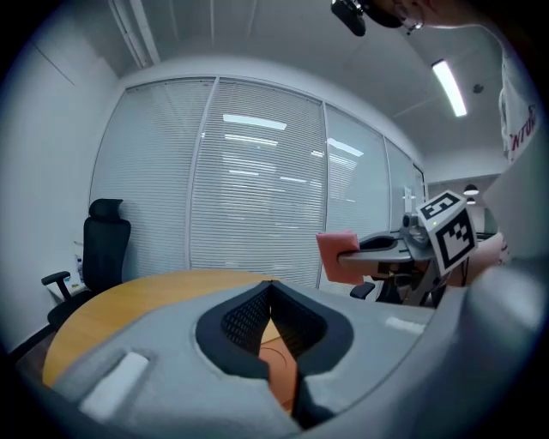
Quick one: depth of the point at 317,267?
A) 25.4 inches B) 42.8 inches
B
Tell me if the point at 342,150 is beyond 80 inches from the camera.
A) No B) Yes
A
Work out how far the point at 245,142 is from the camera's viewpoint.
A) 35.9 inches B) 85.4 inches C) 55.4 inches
A
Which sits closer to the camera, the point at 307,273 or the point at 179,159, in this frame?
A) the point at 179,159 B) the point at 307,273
A
